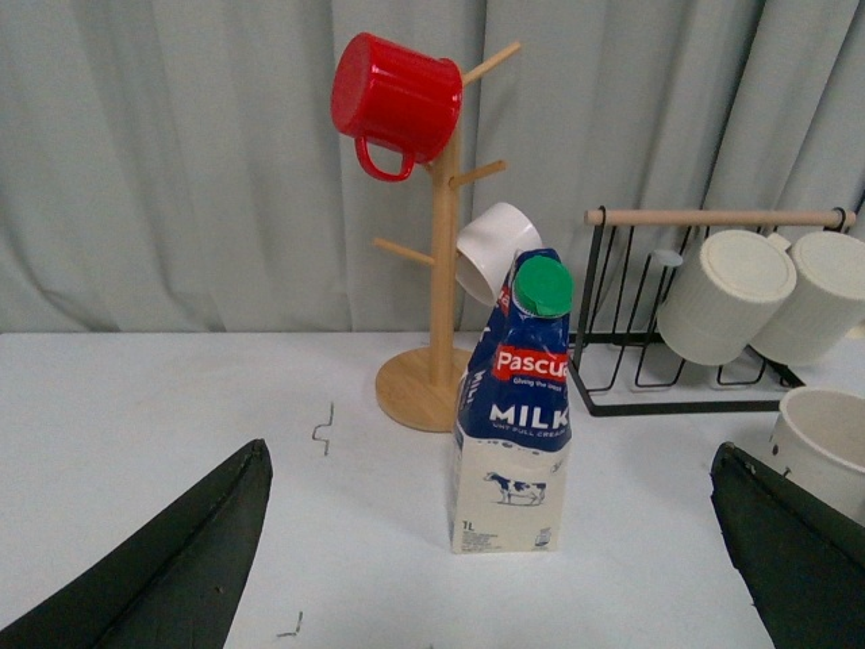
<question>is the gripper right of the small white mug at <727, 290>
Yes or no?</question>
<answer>No</answer>
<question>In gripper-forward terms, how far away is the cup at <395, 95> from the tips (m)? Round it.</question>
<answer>0.30 meters</answer>
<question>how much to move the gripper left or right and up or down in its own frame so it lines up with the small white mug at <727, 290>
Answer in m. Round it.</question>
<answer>Right 0.22 meters, then down 0.11 meters</answer>
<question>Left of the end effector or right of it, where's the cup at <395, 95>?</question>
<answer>Left</answer>
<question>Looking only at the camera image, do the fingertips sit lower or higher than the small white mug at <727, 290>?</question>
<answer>Lower</answer>
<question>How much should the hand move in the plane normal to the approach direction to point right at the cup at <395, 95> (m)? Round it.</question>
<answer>Left 0.03 meters, then up 0.03 meters</answer>
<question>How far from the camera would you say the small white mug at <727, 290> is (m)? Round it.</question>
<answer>0.41 meters</answer>
